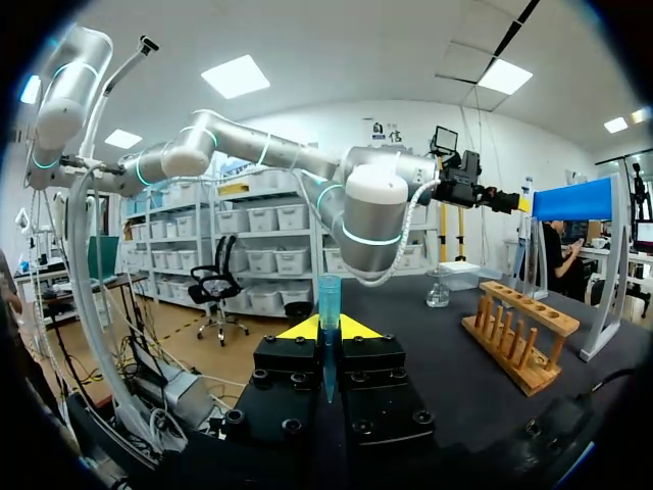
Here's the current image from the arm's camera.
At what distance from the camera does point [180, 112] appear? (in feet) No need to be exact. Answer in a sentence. I'd estimate 7 ft.
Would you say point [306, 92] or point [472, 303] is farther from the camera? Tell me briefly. Looks like point [306, 92].
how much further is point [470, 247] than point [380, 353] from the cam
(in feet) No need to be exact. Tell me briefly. Around 7 ft, I think.
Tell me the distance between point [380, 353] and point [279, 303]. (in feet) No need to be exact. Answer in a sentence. That's roughly 7 ft.
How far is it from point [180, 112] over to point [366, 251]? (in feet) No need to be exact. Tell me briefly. Roughly 11 ft.
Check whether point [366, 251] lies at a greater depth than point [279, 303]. no
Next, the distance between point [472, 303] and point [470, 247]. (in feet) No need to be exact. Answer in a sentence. I'd say 8 ft.
